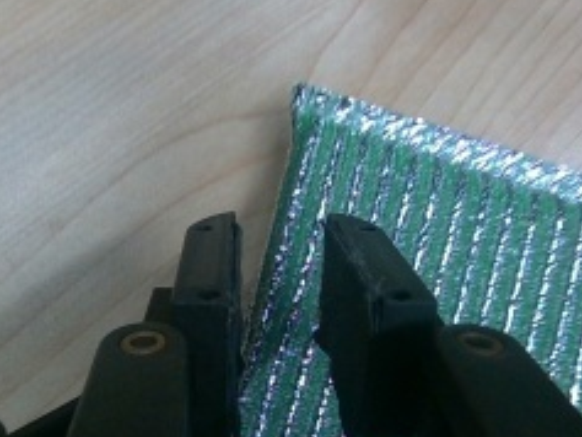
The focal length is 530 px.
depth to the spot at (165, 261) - 13.2 centimeters
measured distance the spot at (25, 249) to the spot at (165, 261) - 3.5 centimeters
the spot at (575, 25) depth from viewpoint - 16.1 centimeters
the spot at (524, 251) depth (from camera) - 12.4 centimeters
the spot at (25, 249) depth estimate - 12.7 centimeters
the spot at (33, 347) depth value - 12.4 centimeters
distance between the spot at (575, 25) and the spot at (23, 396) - 17.9 centimeters
